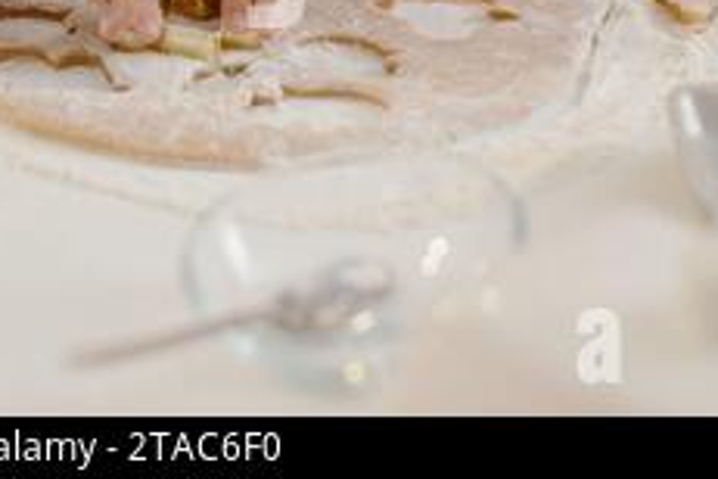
What's the 3D distance the glass bowl near (352, 241) to pixel (253, 253)? Tell me briefly. -> Approximately 0.06 meters.
From the camera's point of view, is the metal spoon more than 0.8 meters away? -> yes
What's the depth to pixel (253, 253)? Tell me briefly. -> About 1.11 meters from the camera.
How much farther than the glass bowl near (352, 241) is pixel (610, 26) from the camera? Tell me briefly. -> The gap is 0.24 meters.
Under 0.7 meters from the camera, pixel (402, 113)? -> no
